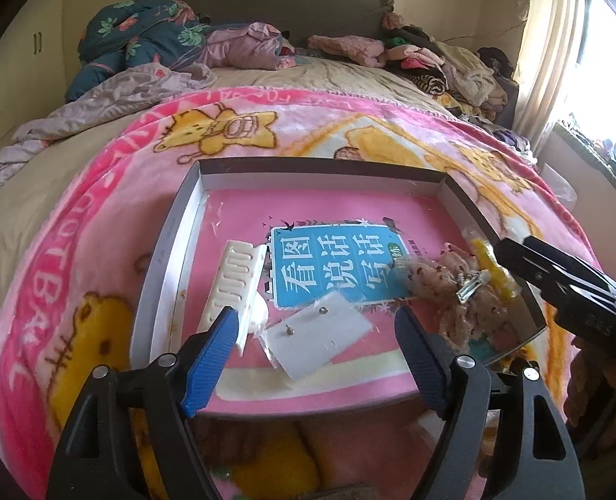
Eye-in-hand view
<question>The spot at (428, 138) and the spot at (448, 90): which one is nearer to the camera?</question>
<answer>spot at (428, 138)</answer>
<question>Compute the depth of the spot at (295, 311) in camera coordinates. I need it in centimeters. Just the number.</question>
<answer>17.6</answer>
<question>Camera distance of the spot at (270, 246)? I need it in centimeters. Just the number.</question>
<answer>21.2</answer>
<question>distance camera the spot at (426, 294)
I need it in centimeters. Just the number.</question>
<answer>17.9</answer>
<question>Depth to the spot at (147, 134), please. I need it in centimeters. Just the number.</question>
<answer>33.2</answer>
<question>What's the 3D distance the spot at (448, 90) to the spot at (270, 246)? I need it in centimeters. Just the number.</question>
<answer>170.8</answer>
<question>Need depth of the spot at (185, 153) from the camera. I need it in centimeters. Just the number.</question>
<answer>30.4</answer>
